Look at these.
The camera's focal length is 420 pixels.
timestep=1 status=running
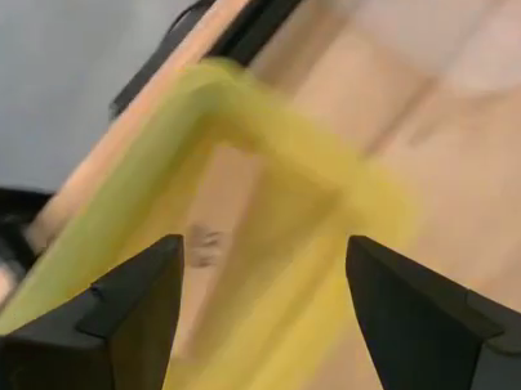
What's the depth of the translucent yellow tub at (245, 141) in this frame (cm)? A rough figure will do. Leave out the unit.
25

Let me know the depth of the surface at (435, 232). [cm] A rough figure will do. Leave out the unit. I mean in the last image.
24

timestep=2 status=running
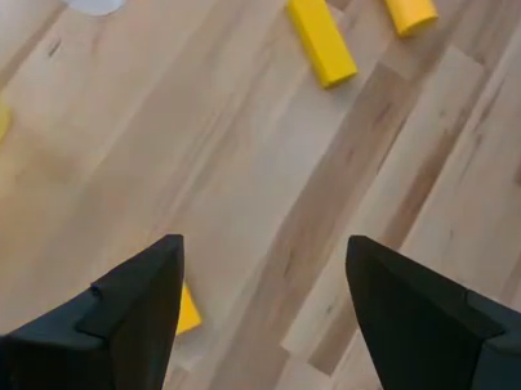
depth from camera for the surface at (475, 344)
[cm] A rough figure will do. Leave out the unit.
6

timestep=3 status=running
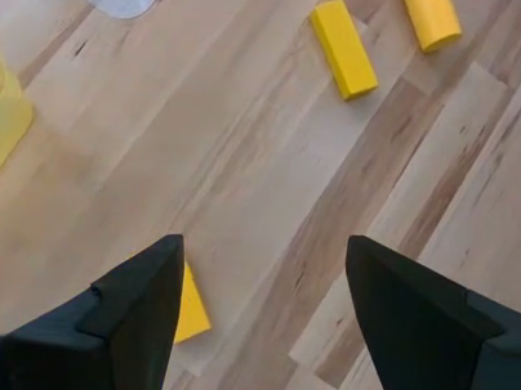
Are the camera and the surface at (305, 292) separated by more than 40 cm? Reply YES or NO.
NO.

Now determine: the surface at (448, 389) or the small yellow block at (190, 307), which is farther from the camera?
small yellow block at (190, 307)

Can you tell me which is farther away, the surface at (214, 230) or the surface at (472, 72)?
surface at (472, 72)

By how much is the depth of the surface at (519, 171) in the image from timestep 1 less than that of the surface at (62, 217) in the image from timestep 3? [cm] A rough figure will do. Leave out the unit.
4

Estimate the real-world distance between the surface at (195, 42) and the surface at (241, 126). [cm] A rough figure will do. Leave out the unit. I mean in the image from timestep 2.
7

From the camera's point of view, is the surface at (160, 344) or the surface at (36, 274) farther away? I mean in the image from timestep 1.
surface at (36, 274)

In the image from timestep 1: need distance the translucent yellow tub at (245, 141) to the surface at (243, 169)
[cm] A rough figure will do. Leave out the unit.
2

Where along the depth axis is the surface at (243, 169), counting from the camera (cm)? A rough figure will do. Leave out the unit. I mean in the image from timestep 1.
24

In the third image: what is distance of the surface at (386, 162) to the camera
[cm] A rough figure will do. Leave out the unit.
33

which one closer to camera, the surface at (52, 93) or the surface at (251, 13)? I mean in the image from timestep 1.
surface at (251, 13)

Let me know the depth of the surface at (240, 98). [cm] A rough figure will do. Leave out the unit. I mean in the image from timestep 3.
32

